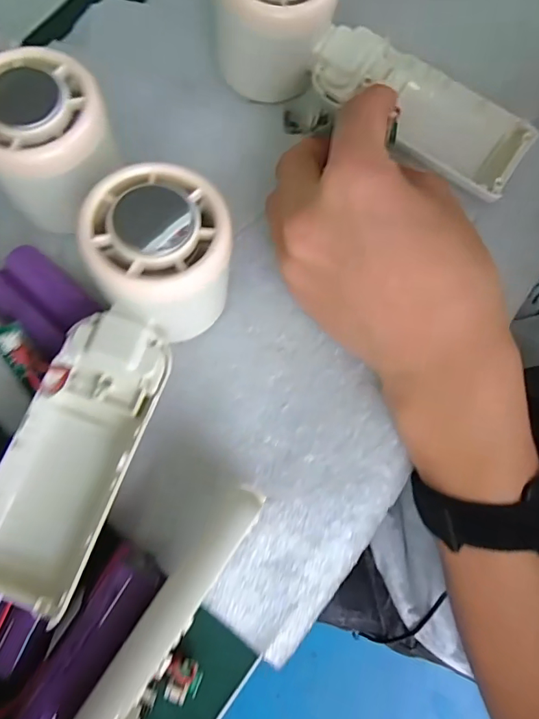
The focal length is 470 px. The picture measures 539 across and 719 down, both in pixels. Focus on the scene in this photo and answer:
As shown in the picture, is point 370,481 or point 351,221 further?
point 370,481

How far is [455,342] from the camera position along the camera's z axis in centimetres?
17.6

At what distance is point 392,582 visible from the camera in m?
0.370

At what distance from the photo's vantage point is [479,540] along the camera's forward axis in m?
0.193

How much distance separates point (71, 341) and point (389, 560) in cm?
30.6

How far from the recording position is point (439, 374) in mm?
179

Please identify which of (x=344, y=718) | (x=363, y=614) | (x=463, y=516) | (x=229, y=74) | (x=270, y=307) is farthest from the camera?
(x=344, y=718)

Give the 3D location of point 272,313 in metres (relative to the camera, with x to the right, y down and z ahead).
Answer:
(0.001, -0.022, 0.222)

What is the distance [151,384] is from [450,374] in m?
0.113

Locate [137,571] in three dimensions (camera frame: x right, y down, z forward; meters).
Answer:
(-0.050, 0.079, 0.172)

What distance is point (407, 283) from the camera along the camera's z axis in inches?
6.64

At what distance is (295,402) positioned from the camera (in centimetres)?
21.3

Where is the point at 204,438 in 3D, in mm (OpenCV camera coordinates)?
(-29, 35, 205)

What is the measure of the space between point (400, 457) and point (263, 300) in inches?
3.72

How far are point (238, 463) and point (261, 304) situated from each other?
0.074 metres

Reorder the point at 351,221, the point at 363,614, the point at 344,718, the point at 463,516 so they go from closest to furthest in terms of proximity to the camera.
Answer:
1. the point at 351,221
2. the point at 463,516
3. the point at 363,614
4. the point at 344,718

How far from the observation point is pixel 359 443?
0.209 m

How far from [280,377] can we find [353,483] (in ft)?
0.185

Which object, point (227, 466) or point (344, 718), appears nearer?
point (227, 466)

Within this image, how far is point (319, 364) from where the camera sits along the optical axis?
0.714ft

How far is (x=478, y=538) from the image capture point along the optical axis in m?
0.193

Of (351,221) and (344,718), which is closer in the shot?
(351,221)

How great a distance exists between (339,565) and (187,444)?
3.27 inches
